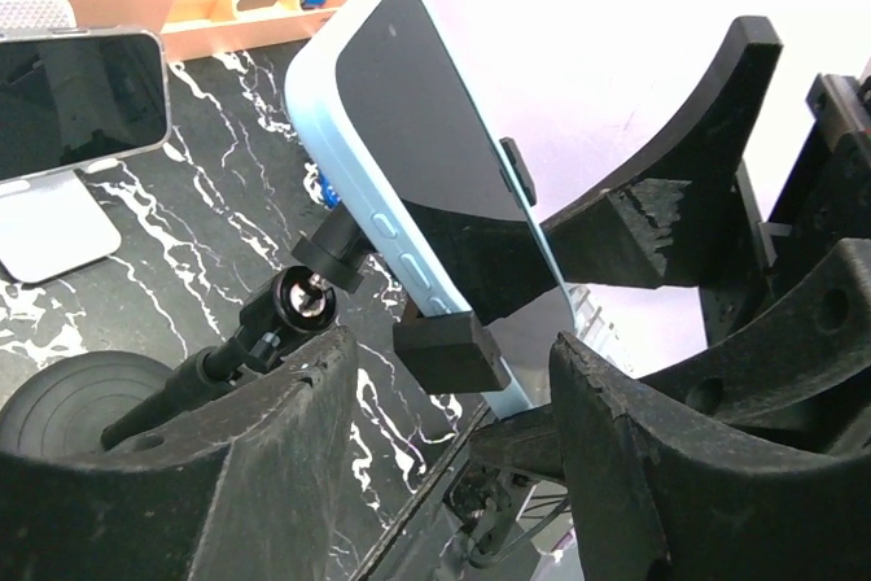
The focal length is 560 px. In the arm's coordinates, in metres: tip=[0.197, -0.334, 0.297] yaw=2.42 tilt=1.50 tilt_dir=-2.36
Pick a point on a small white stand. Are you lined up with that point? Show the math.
Small white stand: at (36, 217)
Where the gripper would land if lowered vertically: (451, 341)
Error right in the picture ≈ -0.106 m
Error up in the picture ≈ 0.156 m
Picture right, in the arm's axes = (cos(yaw), sin(yaw)) = (cos(2.42), sin(2.42)) = (-0.751, 0.661)
Picture up, in the arm's axes = (-sin(yaw), cos(yaw)) = (-0.661, -0.751)
Move = error right · picture right + error up · picture up = -0.106 · (-0.751, 0.661) + 0.156 · (-0.661, -0.751) = (-0.024, -0.187) m
Goal = tip + move = (0.197, -0.334) + (-0.024, -0.187) = (0.173, -0.521) m
Length of the move = √((-0.024)² + (-0.187)²) = 0.189 m
Lined up (within 0.02 m)? 0.189 ≥ 0.02, so no
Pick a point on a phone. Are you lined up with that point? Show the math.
Phone: at (40, 101)
Where the gripper would land if lowered vertically: (451, 341)
Error right in the picture ≈ -0.124 m
Error up in the picture ≈ 0.172 m
Picture right, in the arm's axes = (cos(yaw), sin(yaw)) = (cos(2.42), sin(2.42)) = (-0.751, 0.661)
Picture up, in the arm's axes = (-sin(yaw), cos(yaw)) = (-0.661, -0.751)
Move = error right · picture right + error up · picture up = -0.124 · (-0.751, 0.661) + 0.172 · (-0.661, -0.751) = (-0.021, -0.211) m
Goal = tip + move = (0.197, -0.334) + (-0.021, -0.211) = (0.176, -0.545) m
Length of the move = √((-0.021)² + (-0.211)²) = 0.212 m
Lined up (within 0.02 m)? 0.212 ≥ 0.02, so no
